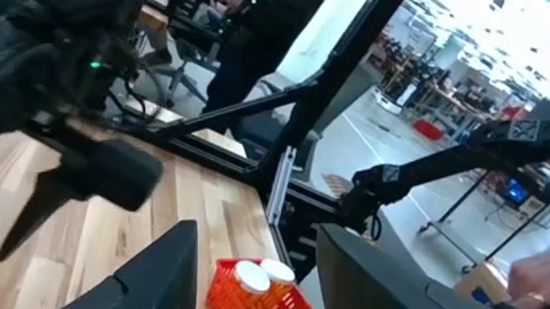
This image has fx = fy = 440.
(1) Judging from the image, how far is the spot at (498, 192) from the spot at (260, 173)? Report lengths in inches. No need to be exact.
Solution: 181 inches.
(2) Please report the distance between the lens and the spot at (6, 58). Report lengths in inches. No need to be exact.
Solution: 7 inches.
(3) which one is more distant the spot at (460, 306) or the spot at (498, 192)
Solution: The spot at (498, 192).
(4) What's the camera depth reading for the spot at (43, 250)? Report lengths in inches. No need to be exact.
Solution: 17 inches.
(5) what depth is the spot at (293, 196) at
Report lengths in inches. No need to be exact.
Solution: 36 inches.
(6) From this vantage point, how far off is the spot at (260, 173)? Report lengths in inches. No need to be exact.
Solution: 34 inches.
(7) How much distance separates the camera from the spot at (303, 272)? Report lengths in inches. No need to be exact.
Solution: 40 inches.
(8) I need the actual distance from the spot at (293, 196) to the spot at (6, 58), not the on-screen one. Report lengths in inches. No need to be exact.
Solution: 30 inches.
